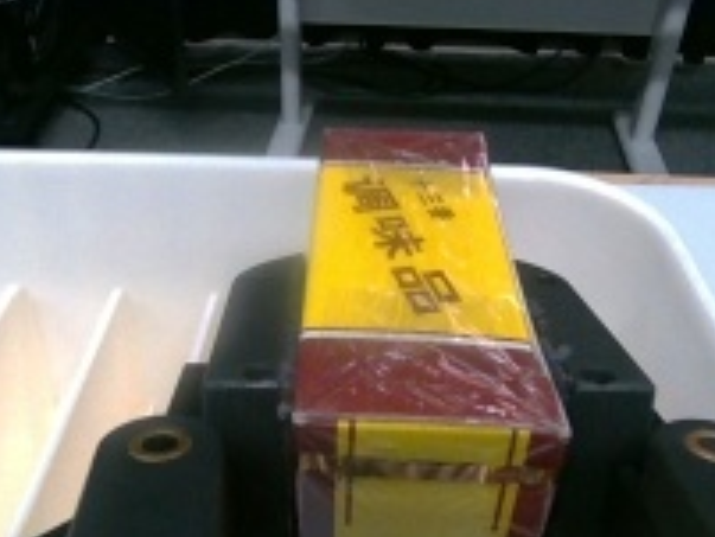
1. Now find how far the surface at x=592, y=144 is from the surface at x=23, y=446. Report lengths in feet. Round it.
6 ft or so.
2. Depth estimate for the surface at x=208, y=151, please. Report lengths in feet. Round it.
Looks like 6 ft.
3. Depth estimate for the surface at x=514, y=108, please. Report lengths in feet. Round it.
The surface at x=514, y=108 sits about 6 ft away.
